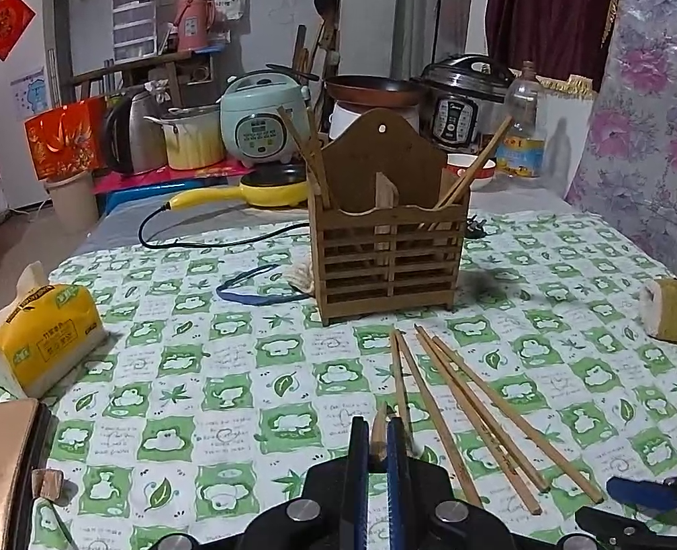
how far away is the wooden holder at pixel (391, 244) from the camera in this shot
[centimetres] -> 38.1cm.
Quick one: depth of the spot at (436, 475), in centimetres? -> 8.8cm.
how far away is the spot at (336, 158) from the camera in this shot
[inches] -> 15.4in.
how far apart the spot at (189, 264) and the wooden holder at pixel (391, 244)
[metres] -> 0.292m.
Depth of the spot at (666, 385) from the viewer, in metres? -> 0.303m.
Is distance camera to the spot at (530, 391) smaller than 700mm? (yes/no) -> Yes.
